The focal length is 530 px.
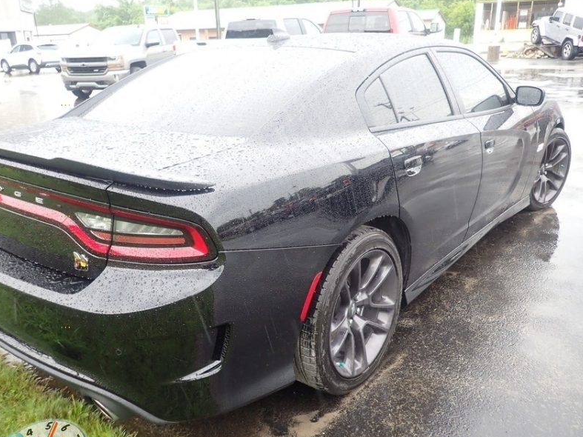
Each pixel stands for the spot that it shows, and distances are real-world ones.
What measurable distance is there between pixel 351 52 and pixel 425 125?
563 millimetres

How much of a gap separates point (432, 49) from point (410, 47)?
0.84ft

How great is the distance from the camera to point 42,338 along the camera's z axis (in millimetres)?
1925

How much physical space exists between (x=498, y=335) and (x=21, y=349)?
8.02 feet

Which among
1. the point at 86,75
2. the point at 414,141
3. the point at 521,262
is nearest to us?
the point at 414,141

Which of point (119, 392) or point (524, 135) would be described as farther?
point (524, 135)

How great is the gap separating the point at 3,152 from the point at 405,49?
214cm

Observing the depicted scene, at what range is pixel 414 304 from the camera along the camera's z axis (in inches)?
133

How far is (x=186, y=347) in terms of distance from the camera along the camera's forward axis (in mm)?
1743

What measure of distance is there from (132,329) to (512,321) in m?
2.34

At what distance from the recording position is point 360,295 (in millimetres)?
2462

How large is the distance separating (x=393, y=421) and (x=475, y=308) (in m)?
1.25

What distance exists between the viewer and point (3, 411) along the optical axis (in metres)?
2.25

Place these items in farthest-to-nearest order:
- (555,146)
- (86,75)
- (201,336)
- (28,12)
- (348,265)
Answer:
1. (28,12)
2. (86,75)
3. (555,146)
4. (348,265)
5. (201,336)

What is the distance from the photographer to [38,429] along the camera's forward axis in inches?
84.3

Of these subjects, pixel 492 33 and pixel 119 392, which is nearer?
pixel 119 392

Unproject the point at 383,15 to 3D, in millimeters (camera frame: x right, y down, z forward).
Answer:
(2139, -4733, 12419)

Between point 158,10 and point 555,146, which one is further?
point 158,10

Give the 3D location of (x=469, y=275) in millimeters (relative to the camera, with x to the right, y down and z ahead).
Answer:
(1251, 405, 3758)

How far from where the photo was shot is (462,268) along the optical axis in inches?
153

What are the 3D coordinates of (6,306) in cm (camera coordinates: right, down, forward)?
(-112, 34, 201)

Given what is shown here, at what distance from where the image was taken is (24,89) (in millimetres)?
19099

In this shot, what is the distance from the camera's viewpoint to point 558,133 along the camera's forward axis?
4.71 meters
